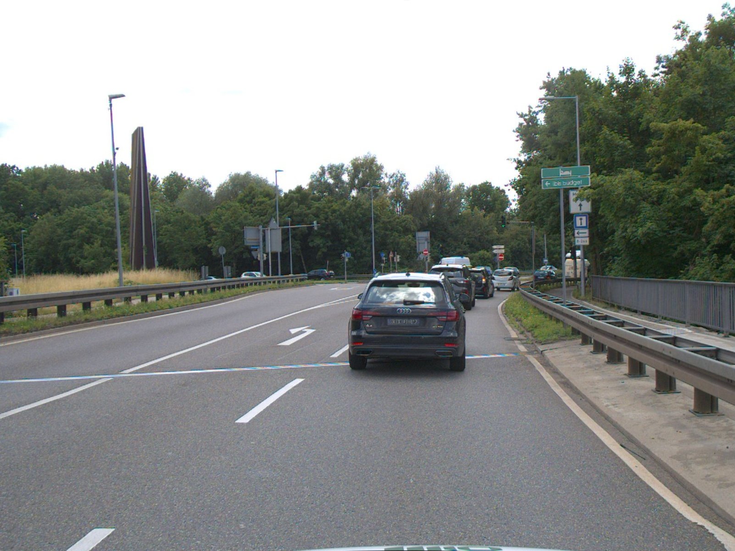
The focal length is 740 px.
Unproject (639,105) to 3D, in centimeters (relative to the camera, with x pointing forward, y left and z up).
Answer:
(3011, -1125, 668)

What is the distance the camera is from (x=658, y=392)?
8.36 meters

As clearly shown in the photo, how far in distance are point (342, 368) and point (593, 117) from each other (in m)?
23.2

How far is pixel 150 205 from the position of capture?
60.0 m

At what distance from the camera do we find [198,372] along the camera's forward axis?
11.2m

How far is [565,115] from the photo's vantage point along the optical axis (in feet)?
121

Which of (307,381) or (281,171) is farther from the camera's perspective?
(281,171)

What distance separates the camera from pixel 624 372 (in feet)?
32.8

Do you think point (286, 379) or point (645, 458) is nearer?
point (645, 458)

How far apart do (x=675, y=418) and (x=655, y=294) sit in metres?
12.7

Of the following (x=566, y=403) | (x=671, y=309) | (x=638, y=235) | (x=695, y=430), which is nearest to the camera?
(x=695, y=430)

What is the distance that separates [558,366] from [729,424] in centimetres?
491

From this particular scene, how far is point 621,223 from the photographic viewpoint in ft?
84.1

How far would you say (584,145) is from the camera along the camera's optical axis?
3654cm

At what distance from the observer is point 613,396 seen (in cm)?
854

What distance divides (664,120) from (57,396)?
24820 mm

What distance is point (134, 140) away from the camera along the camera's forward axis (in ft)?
200

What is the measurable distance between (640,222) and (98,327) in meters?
16.9

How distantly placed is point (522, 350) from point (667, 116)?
60.2ft

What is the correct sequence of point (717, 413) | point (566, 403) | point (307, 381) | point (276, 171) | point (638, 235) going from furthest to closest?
point (276, 171)
point (638, 235)
point (307, 381)
point (566, 403)
point (717, 413)

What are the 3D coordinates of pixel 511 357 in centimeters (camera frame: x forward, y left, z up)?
(1297, -253, -138)

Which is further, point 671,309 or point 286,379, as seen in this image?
point 671,309

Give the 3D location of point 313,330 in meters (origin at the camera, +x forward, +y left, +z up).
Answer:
(18.35, 1.33, -1.30)
